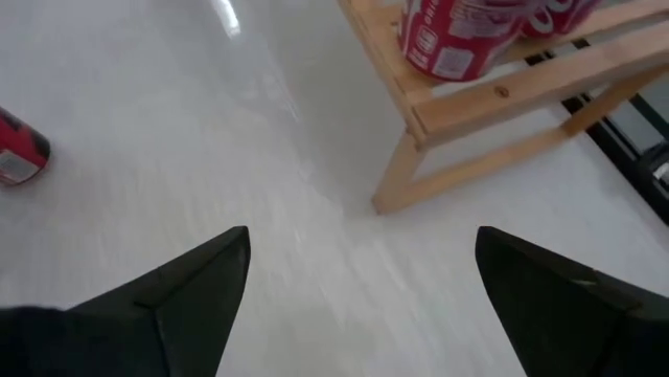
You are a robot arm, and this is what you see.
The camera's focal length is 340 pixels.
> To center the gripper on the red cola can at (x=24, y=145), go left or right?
Left, I think.
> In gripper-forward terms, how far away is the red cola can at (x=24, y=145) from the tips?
That'd be 21.6 centimeters.
